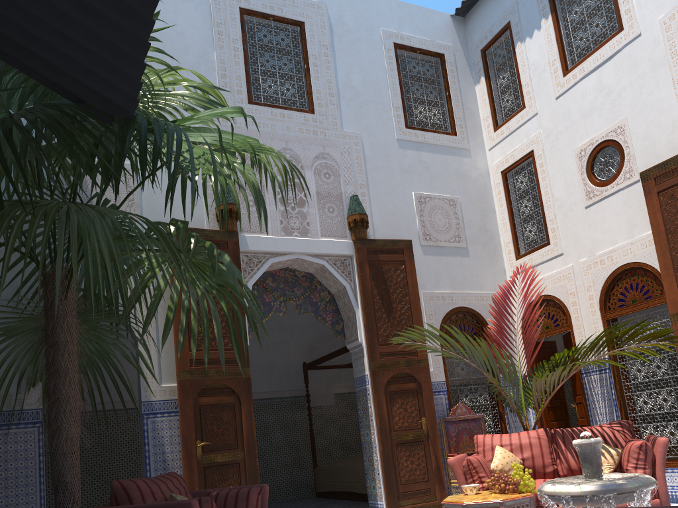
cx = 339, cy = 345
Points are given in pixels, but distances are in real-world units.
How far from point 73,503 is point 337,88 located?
4429mm

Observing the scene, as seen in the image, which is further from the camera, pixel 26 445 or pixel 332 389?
pixel 332 389

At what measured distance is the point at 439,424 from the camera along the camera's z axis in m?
5.30

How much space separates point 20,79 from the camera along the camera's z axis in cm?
297

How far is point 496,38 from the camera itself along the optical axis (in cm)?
607

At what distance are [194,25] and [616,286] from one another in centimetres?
426

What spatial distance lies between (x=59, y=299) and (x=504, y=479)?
2711mm

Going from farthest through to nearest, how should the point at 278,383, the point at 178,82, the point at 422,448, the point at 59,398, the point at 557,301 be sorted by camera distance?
the point at 278,383 > the point at 557,301 > the point at 422,448 > the point at 178,82 > the point at 59,398

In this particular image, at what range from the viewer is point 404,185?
18.7 ft

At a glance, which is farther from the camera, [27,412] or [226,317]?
[27,412]

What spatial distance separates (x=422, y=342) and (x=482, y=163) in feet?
7.45

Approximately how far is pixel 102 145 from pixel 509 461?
3152 millimetres

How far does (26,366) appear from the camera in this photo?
12.8 feet

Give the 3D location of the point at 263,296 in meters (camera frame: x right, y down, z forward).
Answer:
(-0.67, -0.44, 5.15)

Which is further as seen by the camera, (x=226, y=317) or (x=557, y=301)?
(x=557, y=301)

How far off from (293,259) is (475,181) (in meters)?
2.31

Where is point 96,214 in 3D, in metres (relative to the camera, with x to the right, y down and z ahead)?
(-0.93, -0.50, 2.21)

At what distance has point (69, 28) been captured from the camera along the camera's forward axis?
2.02 m

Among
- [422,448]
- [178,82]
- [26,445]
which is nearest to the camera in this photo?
[178,82]

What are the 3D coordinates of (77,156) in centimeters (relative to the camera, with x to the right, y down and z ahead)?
(-97, -71, 216)

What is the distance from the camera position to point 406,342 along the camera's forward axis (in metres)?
4.88

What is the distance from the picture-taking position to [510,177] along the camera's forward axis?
20.0ft

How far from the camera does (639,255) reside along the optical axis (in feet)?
15.2
